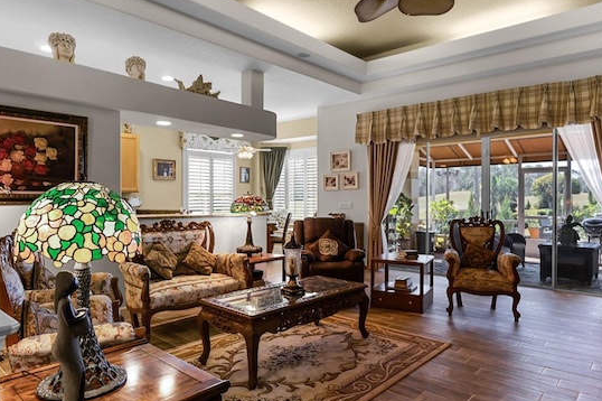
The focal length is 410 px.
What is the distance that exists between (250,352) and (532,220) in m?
5.02

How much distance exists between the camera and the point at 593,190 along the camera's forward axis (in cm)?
525

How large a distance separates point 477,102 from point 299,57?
105 inches

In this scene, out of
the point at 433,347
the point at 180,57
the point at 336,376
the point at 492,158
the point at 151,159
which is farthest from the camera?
the point at 151,159

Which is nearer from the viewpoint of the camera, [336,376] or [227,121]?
[336,376]

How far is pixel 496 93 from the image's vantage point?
230 inches

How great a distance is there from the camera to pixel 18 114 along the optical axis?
12.5 ft

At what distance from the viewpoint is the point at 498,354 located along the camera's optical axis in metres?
3.31

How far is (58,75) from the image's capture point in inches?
151

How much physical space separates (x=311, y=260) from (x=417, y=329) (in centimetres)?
163

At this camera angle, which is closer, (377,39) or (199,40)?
(199,40)

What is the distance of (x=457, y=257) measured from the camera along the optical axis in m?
4.52

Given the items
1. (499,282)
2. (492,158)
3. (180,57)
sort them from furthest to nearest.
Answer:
(492,158) > (180,57) > (499,282)

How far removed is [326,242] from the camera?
17.7 ft

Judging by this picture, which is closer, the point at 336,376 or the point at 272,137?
the point at 336,376

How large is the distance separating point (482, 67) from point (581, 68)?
3.78ft

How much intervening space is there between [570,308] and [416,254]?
5.86ft

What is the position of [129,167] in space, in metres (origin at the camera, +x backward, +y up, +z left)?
(-7.77, 0.63, 3.31)

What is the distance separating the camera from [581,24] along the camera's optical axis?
4659 mm

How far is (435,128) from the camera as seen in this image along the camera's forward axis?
20.7 feet

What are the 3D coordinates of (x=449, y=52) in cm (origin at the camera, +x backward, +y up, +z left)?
(-559, 201, -200)

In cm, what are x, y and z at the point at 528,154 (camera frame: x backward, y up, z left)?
(-598, 67, -329)

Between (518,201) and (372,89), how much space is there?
9.22ft
